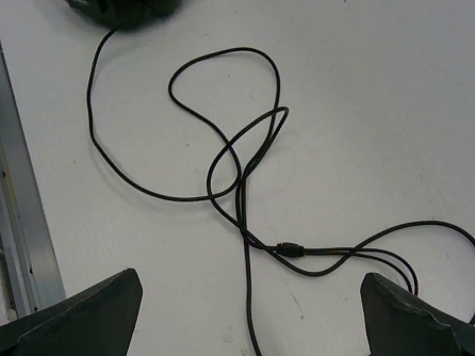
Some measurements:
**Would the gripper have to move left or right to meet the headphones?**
left

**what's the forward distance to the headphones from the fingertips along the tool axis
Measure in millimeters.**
366 mm

